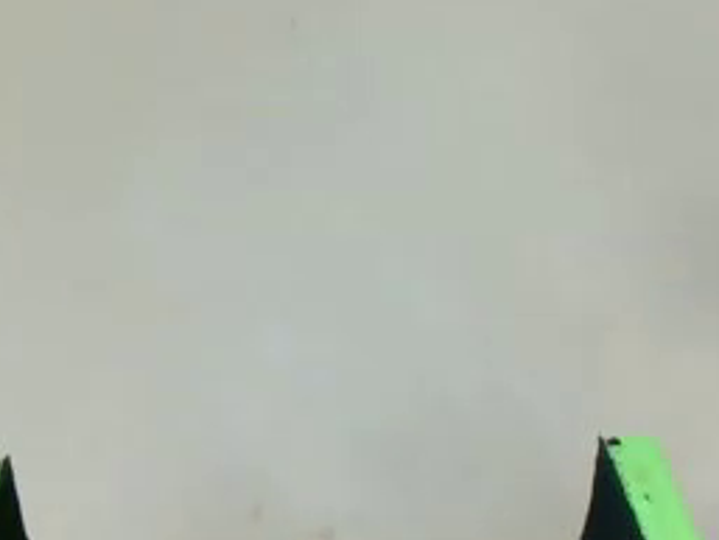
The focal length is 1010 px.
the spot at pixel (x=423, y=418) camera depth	36 centimeters
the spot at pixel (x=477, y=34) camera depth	39 centimeters
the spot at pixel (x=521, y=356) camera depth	36 centimeters
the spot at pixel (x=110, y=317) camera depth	37 centimeters
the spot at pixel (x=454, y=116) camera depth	38 centimeters
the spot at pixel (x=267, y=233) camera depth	38 centimeters
